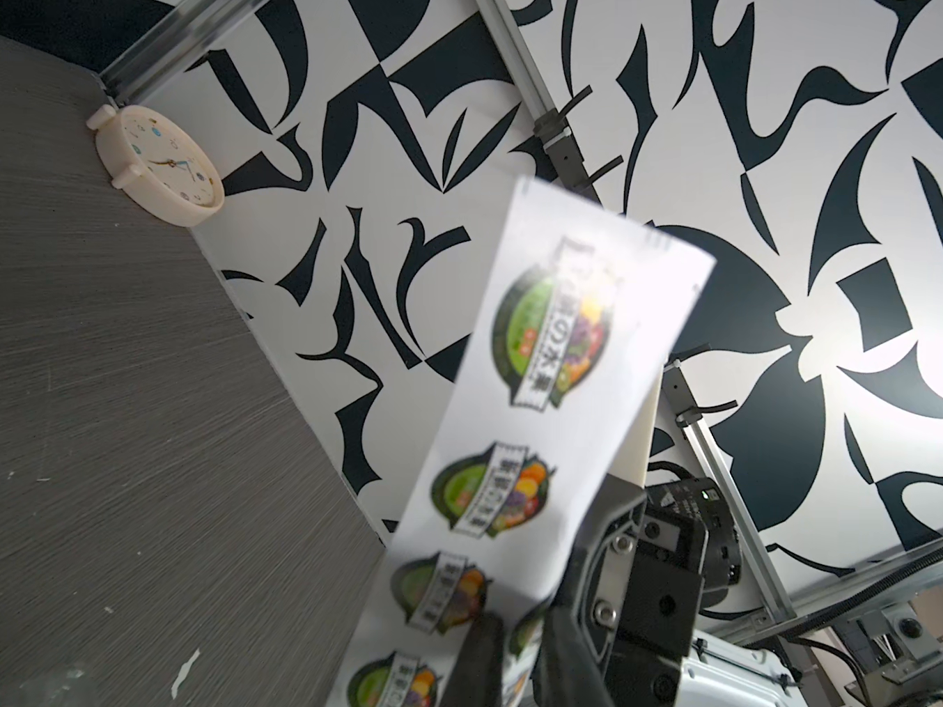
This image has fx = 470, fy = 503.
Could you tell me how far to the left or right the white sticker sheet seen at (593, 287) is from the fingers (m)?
Right 0.011 m

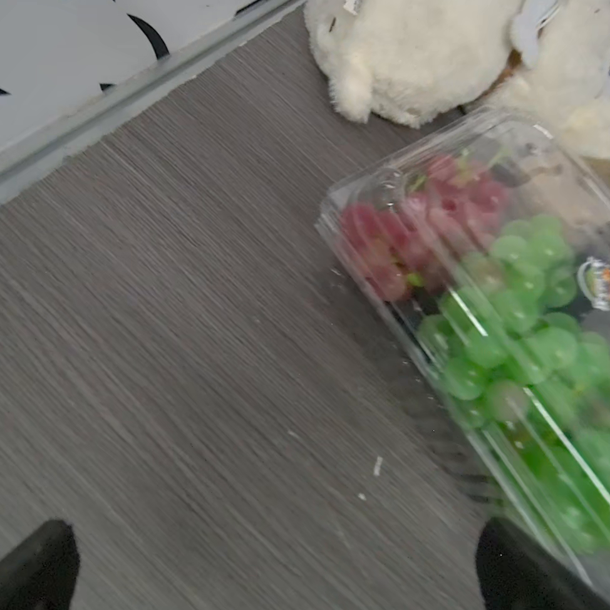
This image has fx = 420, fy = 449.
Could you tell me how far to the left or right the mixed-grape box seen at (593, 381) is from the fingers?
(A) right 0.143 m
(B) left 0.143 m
(A) right 0.143 m

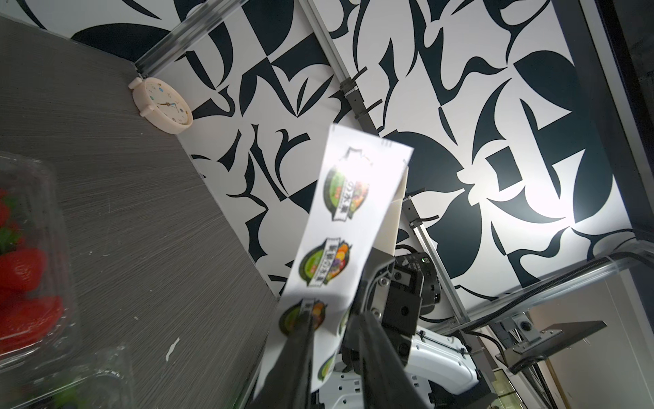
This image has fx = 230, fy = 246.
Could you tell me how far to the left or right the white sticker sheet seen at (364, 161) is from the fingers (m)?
Right 0.010 m

